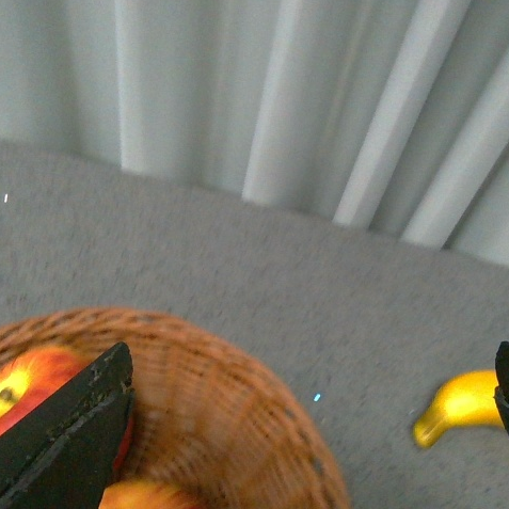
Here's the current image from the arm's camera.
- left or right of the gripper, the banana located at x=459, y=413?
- Right for the banana located at x=459, y=413.
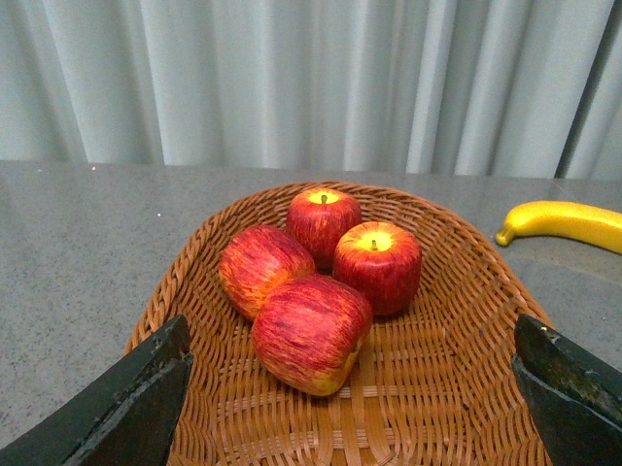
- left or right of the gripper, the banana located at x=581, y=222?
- Right for the banana located at x=581, y=222.
